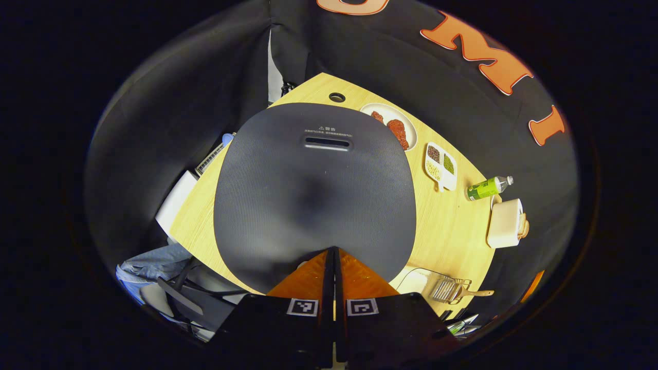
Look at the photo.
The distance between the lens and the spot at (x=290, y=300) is 2.5 inches.
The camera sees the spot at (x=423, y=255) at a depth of 14.1 inches.
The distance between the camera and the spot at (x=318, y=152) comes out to 6.4 inches.
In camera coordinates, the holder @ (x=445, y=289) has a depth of 13.3 inches.
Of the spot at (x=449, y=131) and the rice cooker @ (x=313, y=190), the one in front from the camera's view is the rice cooker @ (x=313, y=190).
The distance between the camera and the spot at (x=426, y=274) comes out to 14.0 inches.
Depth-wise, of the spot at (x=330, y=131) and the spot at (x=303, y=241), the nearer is the spot at (x=303, y=241).
